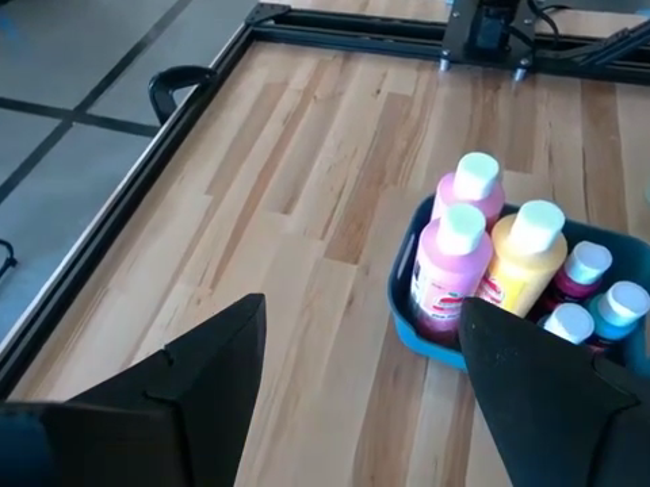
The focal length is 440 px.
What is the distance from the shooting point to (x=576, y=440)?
0.065 m

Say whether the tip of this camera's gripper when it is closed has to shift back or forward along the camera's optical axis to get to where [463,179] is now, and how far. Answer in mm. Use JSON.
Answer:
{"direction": "forward", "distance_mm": 195}

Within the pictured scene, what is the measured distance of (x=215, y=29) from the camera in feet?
7.798

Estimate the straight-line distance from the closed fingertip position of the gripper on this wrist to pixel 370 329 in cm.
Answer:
31.3

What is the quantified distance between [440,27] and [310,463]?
2.066 feet

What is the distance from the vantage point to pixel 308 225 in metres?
0.490

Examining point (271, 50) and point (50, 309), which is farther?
point (271, 50)

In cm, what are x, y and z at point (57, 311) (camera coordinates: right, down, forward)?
(-27.0, 6.9, 43.9)

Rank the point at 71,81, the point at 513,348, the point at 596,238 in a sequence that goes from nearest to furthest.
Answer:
1. the point at 513,348
2. the point at 596,238
3. the point at 71,81

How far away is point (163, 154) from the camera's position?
0.557m

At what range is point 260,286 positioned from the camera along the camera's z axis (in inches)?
17.71

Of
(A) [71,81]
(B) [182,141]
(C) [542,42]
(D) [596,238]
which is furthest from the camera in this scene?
(A) [71,81]

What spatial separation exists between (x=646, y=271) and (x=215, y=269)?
39.4cm

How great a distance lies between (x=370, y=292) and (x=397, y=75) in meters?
0.361

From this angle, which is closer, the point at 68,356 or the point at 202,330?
the point at 202,330

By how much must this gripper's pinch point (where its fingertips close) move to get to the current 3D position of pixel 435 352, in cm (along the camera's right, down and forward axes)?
(8.1, 7.0, 25.1)

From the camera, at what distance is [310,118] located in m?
0.594

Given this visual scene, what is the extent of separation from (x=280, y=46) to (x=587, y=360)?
2.361 feet

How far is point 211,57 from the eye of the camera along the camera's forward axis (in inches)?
87.28

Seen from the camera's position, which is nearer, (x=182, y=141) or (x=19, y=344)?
(x=19, y=344)

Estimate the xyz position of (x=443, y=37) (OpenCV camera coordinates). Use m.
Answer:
(0.181, -0.316, 0.670)

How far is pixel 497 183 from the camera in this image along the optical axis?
1.034ft

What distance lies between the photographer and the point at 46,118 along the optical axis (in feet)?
6.638

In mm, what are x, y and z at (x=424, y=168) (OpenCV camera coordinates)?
(120, -90, 528)

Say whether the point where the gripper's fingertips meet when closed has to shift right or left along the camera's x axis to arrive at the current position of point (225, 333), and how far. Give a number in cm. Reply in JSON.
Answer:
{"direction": "left", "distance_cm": 2.9}

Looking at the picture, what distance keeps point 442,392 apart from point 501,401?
0.314 metres

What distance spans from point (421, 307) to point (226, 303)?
20.1cm
